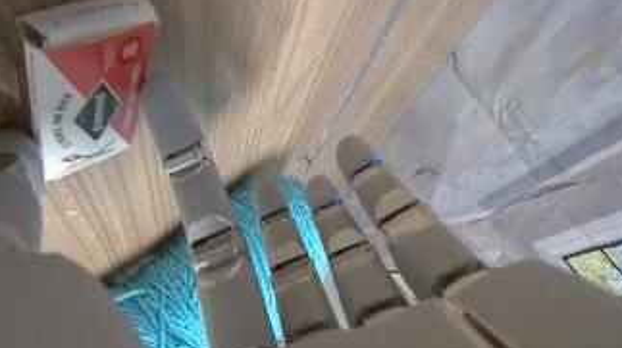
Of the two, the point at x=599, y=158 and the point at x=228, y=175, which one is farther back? The point at x=599, y=158
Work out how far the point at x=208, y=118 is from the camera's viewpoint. 21.8 centimetres
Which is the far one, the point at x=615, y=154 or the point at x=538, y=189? The point at x=538, y=189
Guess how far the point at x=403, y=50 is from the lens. 41.2 centimetres
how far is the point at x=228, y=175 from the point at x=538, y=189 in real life 46.8 centimetres
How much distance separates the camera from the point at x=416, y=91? 64.0 centimetres
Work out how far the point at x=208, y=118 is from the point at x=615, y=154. 48.8 centimetres
